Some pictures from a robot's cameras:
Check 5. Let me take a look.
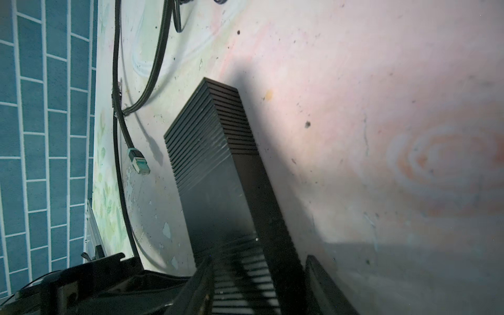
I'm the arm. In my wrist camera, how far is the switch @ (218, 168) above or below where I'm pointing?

Up 4.0 centimetres.

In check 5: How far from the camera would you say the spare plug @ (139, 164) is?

20.5 centimetres.

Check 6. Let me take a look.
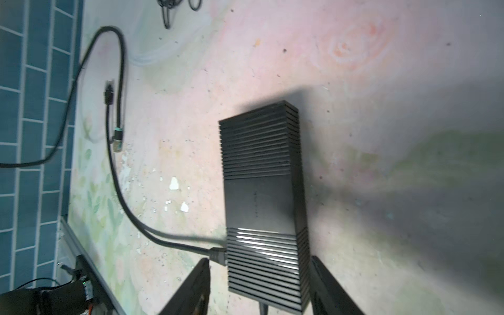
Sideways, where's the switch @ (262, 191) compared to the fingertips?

Right 0.6 centimetres.

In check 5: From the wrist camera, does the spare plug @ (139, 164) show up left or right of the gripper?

Left.

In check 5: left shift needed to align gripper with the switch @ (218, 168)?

Yes.

